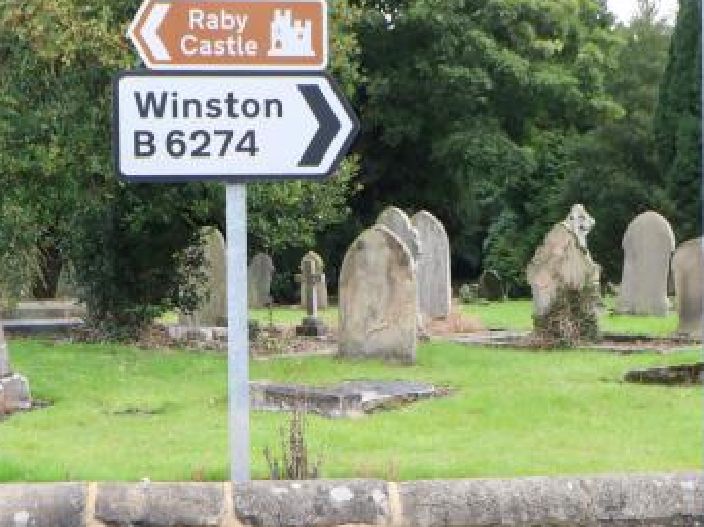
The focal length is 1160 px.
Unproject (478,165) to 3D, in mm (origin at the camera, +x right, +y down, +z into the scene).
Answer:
(2994, -2311, 27279)

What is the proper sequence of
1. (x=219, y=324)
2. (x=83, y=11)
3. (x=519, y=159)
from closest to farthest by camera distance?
(x=83, y=11) < (x=219, y=324) < (x=519, y=159)

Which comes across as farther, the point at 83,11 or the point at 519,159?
the point at 519,159

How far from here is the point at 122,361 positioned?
39.9 ft

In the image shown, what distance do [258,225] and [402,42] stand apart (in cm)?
1344

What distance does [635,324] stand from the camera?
16.2 m

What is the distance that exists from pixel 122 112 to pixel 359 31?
2215 cm

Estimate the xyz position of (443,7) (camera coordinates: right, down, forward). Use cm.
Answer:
(205, -572, 2577)

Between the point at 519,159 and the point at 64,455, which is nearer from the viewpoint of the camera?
the point at 64,455

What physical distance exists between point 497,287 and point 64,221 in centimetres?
1681

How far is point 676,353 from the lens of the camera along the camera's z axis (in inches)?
477

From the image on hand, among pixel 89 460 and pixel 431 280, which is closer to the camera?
pixel 89 460

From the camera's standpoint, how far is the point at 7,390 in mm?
9215

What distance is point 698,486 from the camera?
4.37m

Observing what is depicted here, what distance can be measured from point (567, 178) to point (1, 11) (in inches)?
911

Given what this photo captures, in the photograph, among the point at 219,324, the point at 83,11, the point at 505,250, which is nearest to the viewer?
the point at 83,11

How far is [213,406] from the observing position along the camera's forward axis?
8.87 meters

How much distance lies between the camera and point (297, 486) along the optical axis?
425 cm

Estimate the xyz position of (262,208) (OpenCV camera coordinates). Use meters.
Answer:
(-1.13, -0.69, 14.70)

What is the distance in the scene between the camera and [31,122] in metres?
13.4

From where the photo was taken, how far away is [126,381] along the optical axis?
1054 cm

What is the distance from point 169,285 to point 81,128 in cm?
263

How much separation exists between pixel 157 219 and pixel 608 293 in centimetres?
1440
